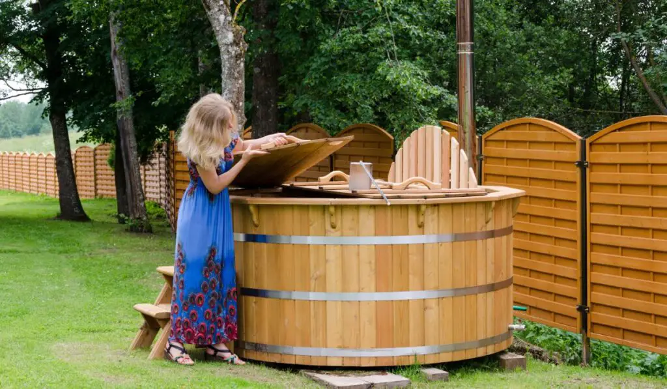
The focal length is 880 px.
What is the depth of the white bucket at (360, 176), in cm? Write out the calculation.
Opposite edges: (360, 161), (360, 190)
Physical size: about 21.3 cm
Apparent size = 190 - 161 = 29 px
Depth = focal length * physical size / apparent size = 880 * 21.3 / 29 = 646.3 cm
